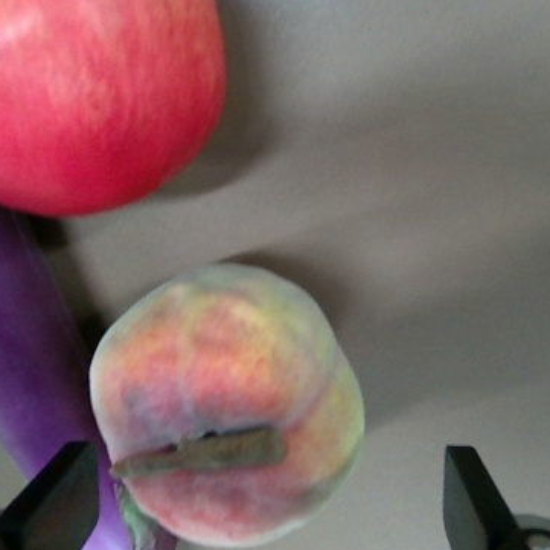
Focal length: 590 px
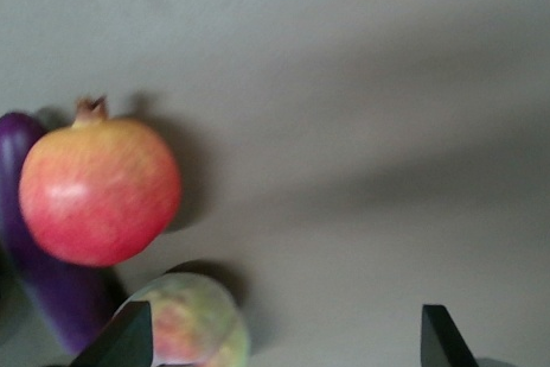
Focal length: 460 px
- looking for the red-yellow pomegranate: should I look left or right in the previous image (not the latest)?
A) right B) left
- B
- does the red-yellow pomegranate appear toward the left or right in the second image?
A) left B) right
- A
